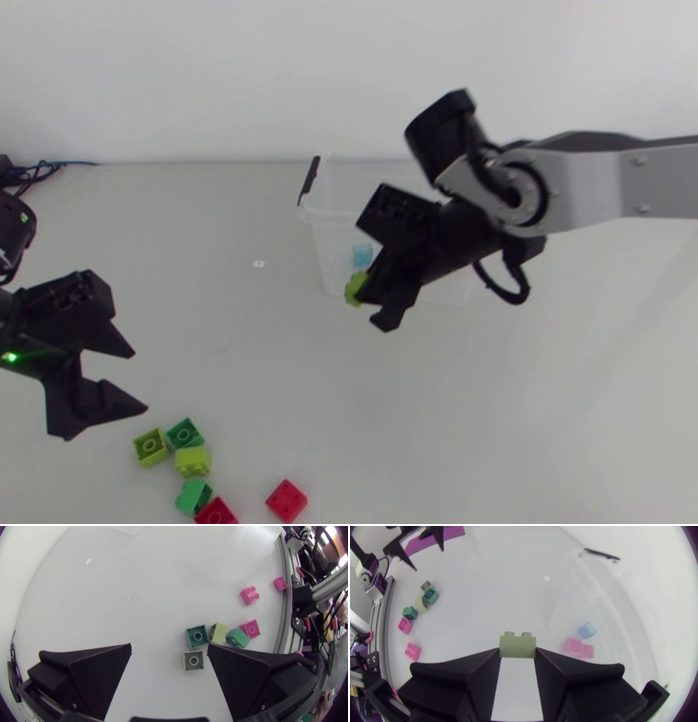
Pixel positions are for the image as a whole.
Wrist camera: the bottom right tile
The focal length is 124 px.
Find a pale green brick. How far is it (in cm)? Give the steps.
Location: (517, 645)
Endpoints: (499, 644), (535, 645)
Size in pixels = √((535 - 499)² + (645 - 644)²) = 36 px
True size ≈ 3.0 cm
Depth = focal length · true size / size in pixels = 124 · 3.0 / 36 = 10.3 cm
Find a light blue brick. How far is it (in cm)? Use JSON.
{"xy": [586, 629], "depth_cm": 14.6}
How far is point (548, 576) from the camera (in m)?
0.352
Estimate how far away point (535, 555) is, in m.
0.394
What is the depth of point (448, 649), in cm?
21.8
